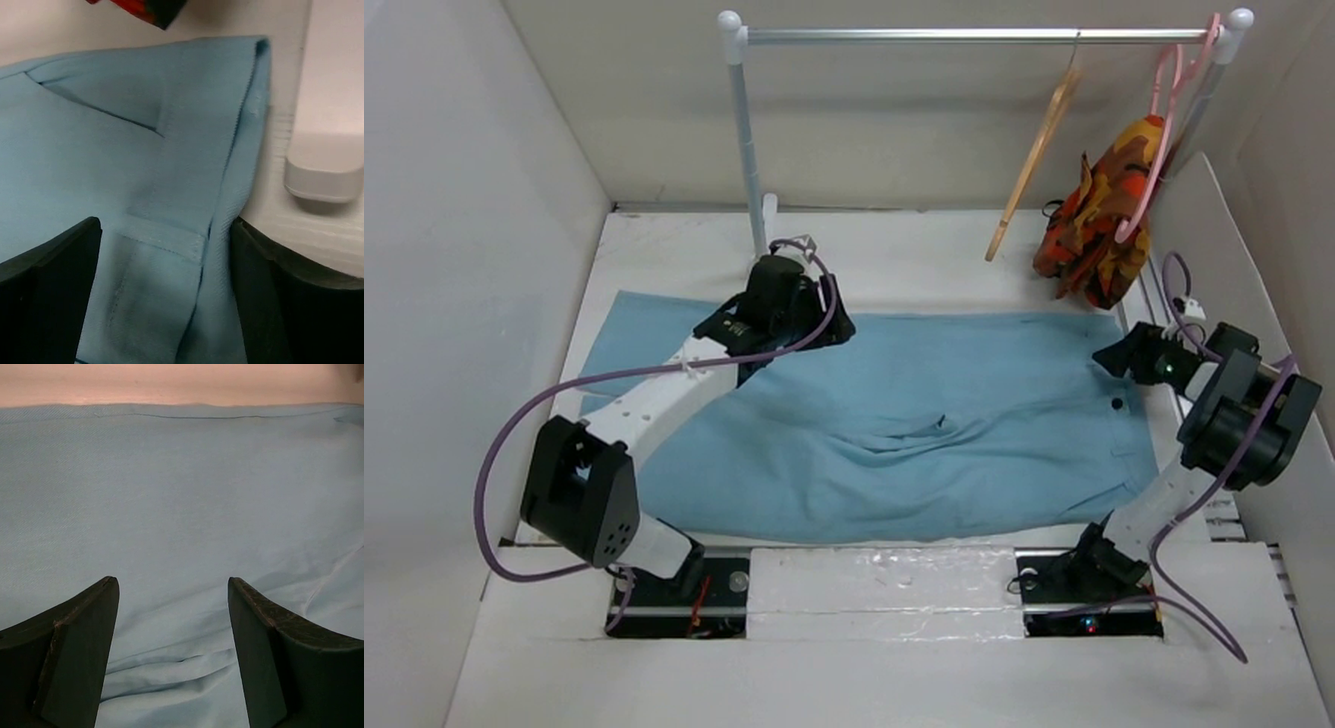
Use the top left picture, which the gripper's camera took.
- The white block near x=335, y=98 — depth? No need to be exact. Answer in a sentence.
- The camera is 5 in from the white block near x=335, y=98.
- Check the photo: how much farther is the spot at x=20, y=68 than the spot at x=126, y=284? No need to be exact. Tell me briefly.
- Looks like 3 in.
- What's the length of the vector from the white block near x=335, y=98 to the spot at x=20, y=68? No need to be exact. Answer in a sentence.
- That's roughly 9 in.
- Depth of the spot at x=223, y=298 from the viewer? No need to be exact. Tell me briefly.
- Estimated at 5 in.
- I'm trying to tell which is farther from the camera, the spot at x=24, y=111 or the spot at x=263, y=335. Answer in a sentence.
- The spot at x=24, y=111 is the farther one.
- How far from the camera would you say the spot at x=5, y=73 is? No need to be exact. Tell me briefly.
- Maybe 10 in.
- How far does the spot at x=301, y=125 lie from the point of view of this shot? No need to be exact. Tell me briefly.
- Looks like 5 in.
- Find the real distance, not the image one, between the spot at x=263, y=335 and the spot at x=301, y=125. No need to be exact. Tell me briefly.
- approx 3 in
